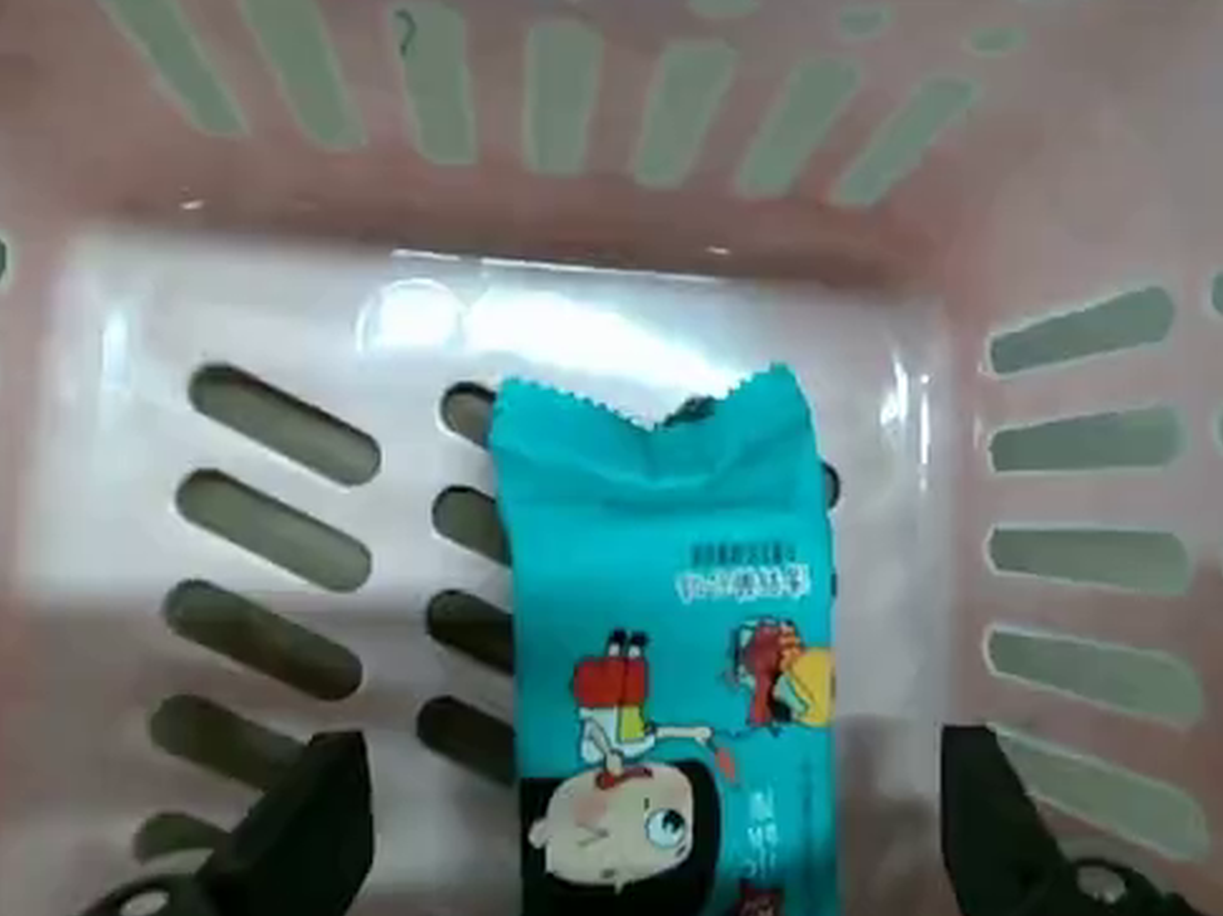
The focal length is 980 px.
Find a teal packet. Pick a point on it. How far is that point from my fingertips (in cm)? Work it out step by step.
Where the fingertips would meet: pixel (665, 736), depth ≈ 15.6 cm
Teal packet: pixel (673, 542), depth ≈ 14.1 cm
Forward = object depth − fingertip depth = 14.1 − 15.6 = -1.5 cm
Right of the fingertips ≈ 0.2 cm
Down from the fingertips ≈ -3.3 cm
Straight-line distance = √(forward² + right² + down²) = √((-1.5)² + 0.2² + (-3.3)²) = 3.6 cm
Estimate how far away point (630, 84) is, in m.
0.128
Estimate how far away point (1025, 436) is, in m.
0.153
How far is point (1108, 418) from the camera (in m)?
0.131
